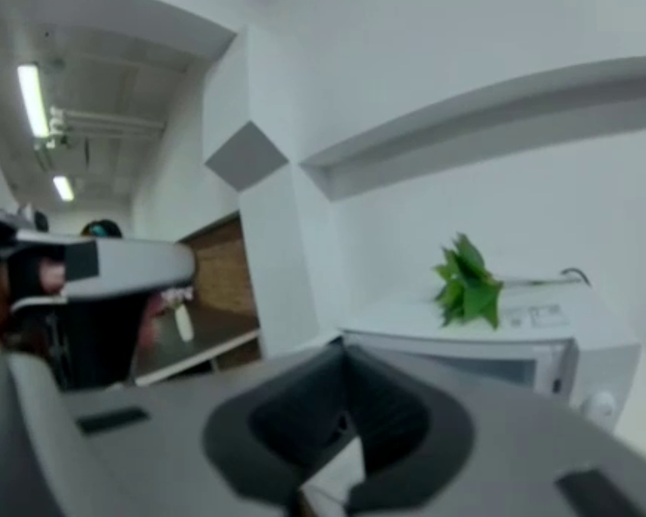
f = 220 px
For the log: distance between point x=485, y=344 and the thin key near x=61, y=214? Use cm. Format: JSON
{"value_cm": null}
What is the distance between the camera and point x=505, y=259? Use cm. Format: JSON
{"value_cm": 53.3}
